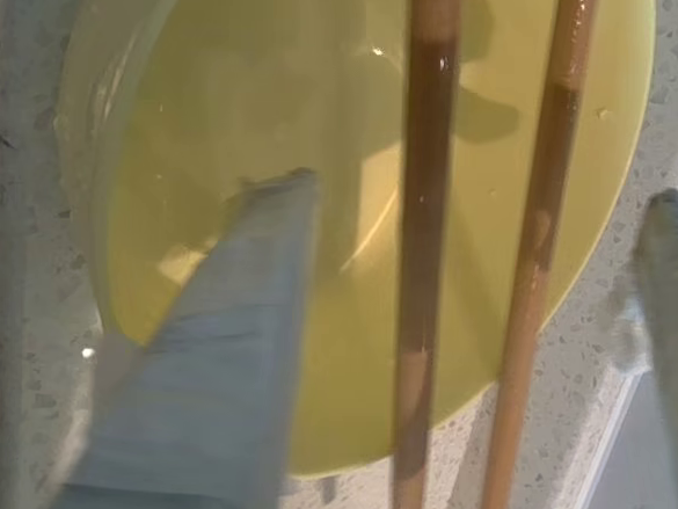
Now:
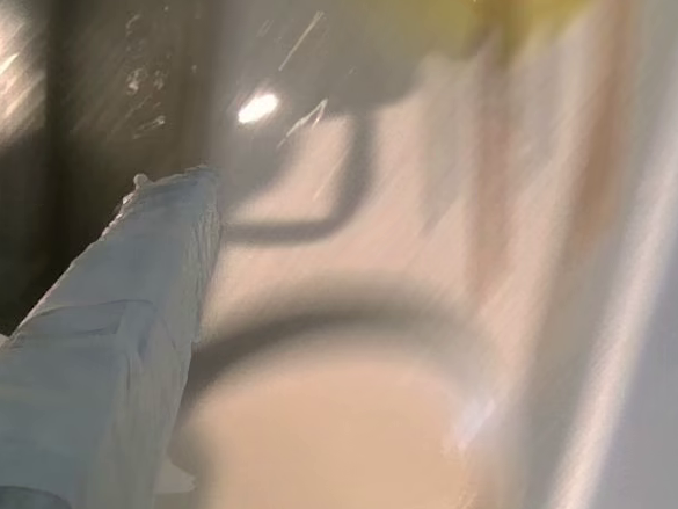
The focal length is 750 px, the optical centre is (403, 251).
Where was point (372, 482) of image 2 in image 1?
out of view
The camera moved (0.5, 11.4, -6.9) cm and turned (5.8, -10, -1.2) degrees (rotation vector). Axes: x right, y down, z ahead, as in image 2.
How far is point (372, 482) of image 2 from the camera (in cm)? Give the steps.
Same point in image 1: out of view, so can't triangulate
Estimated depth ≈ 33.0 cm
